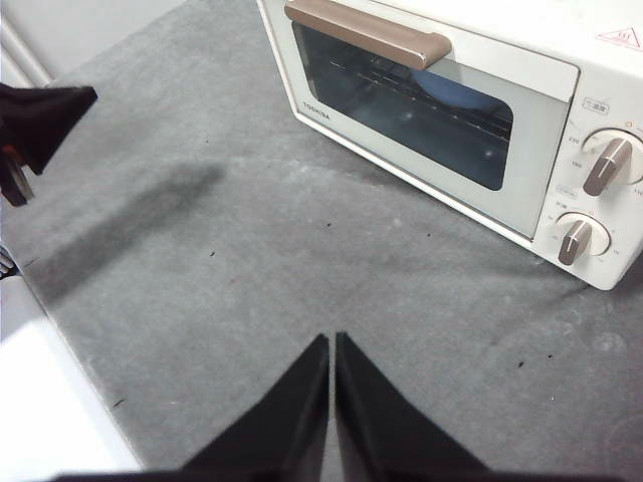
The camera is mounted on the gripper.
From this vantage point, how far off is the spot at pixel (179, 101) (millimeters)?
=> ~636 millimeters.
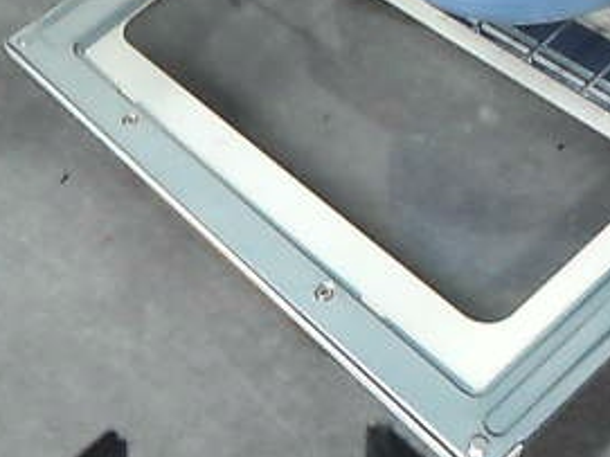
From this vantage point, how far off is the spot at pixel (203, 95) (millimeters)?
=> ~476 millimeters.
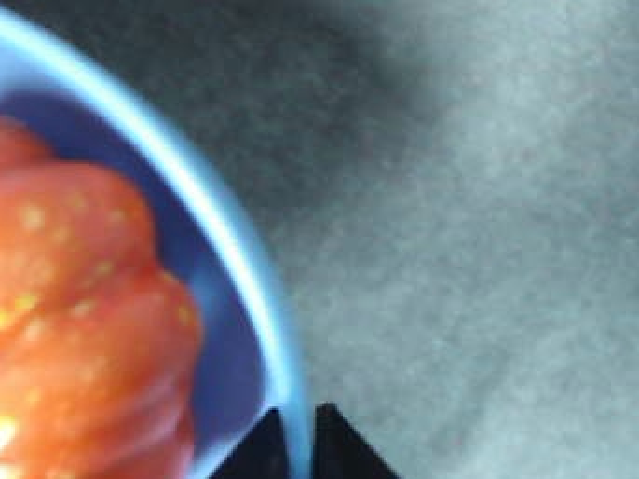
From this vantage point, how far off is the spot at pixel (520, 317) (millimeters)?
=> ~154 millimeters.
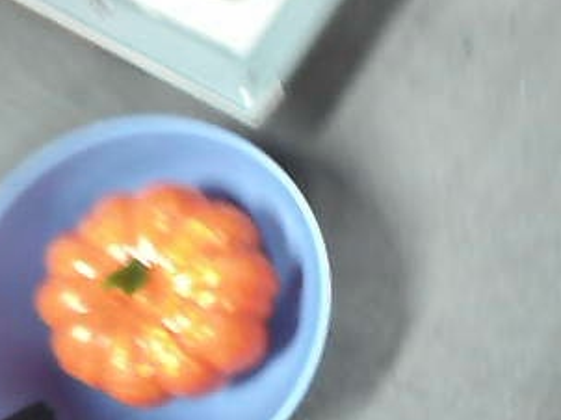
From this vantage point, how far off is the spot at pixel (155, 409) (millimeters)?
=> ~322 millimeters.
